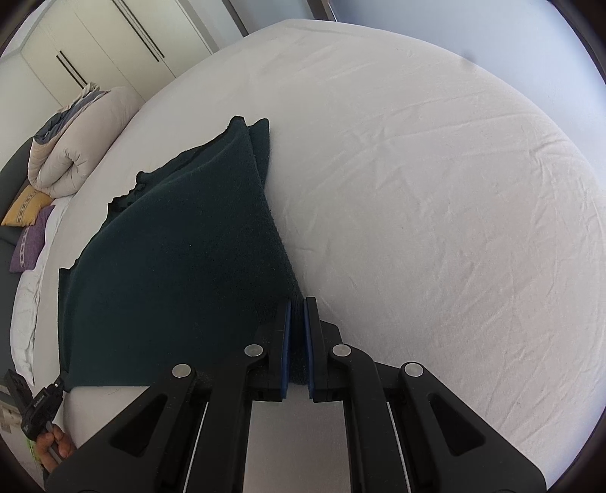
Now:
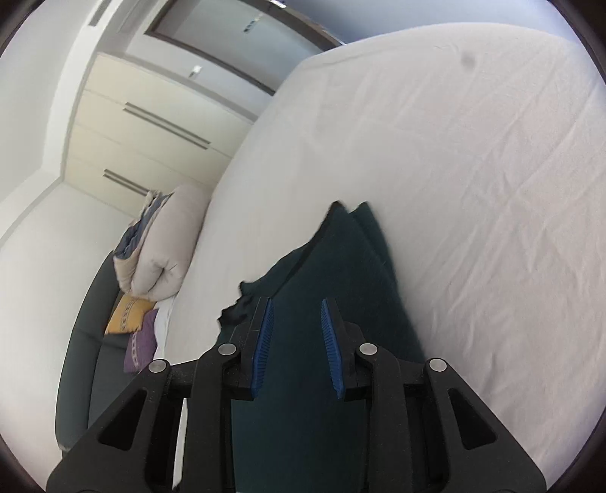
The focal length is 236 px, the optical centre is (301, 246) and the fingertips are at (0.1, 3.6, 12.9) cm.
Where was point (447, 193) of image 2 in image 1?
[332, 129]
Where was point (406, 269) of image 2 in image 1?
[275, 171]
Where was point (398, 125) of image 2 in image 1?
[326, 83]
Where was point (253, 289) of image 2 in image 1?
[147, 178]
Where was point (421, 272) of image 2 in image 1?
[286, 173]
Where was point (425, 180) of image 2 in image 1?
[321, 118]
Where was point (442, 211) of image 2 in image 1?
[322, 138]
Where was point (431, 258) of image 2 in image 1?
[298, 165]
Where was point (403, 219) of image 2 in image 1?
[291, 139]
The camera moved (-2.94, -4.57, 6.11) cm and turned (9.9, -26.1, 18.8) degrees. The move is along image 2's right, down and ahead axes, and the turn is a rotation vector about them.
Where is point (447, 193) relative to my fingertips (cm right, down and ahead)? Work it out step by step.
Same point in image 1: (332, 129)
Lens distortion: too large to triangulate
Depth by eye ≈ 15.2 cm
Right of the camera ≈ 11.1 cm
Down from the camera ≈ -4.0 cm
From the fingertips = (right, down, depth) - fingertips = (11.1, -4.0, 15.2) - (0.1, 3.6, 12.9) = (11.0, -7.6, 2.3) cm
Between the fingers? no
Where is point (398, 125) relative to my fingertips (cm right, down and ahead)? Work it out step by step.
Same point in image 1: (326, 83)
Lens distortion: too large to triangulate
Depth by eye ≈ 22.9 cm
Right of the camera ≈ 11.1 cm
Down from the camera ≈ -13.9 cm
From the fingertips = (right, down, depth) - fingertips = (11.1, -13.9, 22.9) - (0.1, 3.6, 12.9) = (11.0, -17.5, 10.0) cm
Between the fingers? no
